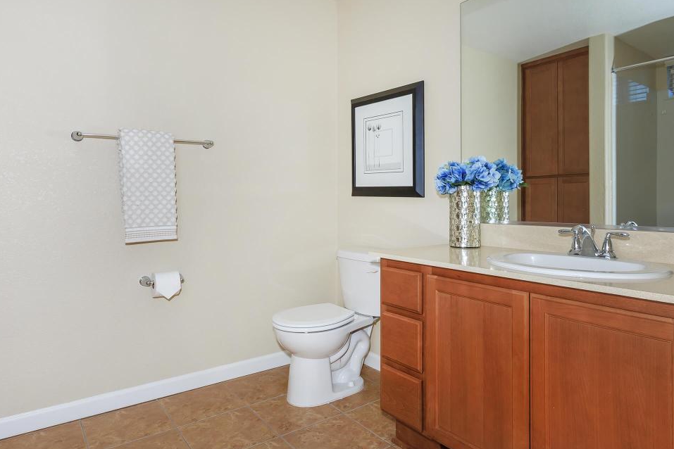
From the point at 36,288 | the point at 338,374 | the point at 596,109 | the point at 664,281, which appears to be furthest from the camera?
the point at 338,374

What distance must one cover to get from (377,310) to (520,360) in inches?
46.1

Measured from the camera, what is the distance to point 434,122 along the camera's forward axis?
2.43m

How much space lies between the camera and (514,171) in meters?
2.01

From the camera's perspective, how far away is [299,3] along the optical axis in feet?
9.70

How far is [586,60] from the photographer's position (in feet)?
5.85

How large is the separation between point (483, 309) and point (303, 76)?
2.04 m

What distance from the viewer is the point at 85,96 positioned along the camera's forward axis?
227 cm

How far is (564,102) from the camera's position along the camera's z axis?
185 cm

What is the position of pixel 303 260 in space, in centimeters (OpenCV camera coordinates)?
(-22, 24, 301)

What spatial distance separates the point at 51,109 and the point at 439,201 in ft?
6.24

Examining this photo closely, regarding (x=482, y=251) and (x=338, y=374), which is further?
(x=338, y=374)

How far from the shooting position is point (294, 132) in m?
2.96

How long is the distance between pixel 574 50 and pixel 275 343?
7.30 feet

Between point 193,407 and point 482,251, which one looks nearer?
point 482,251

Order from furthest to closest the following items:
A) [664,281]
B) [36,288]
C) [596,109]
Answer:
[36,288] → [596,109] → [664,281]

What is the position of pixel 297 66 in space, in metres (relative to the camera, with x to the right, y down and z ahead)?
(-0.25, -0.99, 2.96)

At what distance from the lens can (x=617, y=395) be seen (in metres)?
1.17

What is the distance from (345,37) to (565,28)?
154 cm

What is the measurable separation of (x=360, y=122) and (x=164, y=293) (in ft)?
4.93

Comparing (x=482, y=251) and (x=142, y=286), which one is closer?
(x=482, y=251)

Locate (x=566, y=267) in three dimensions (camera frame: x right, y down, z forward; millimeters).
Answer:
(844, 157, 1688)

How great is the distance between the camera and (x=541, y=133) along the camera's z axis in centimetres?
192
